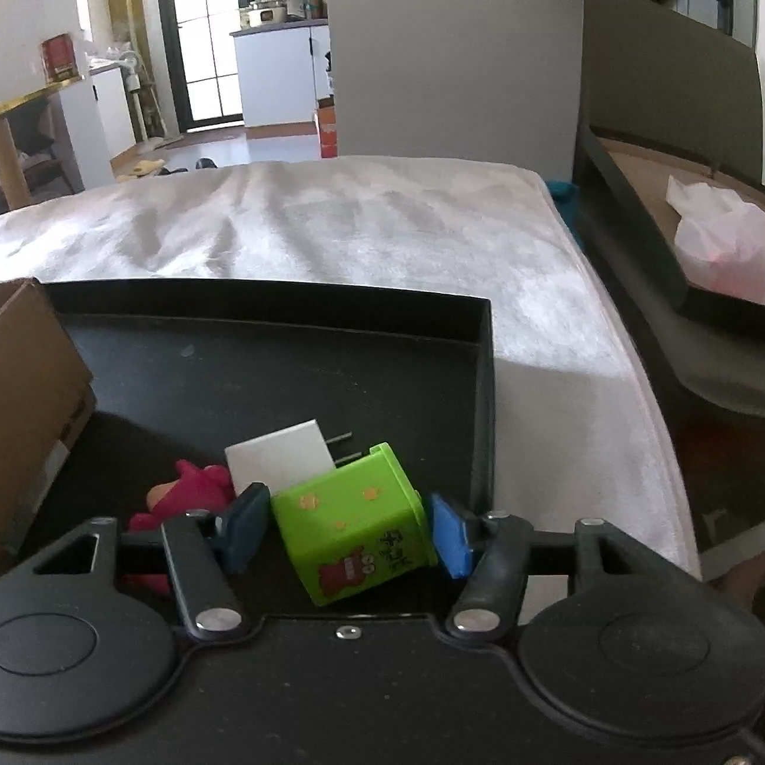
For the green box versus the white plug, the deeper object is the white plug.
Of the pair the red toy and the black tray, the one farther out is the black tray.
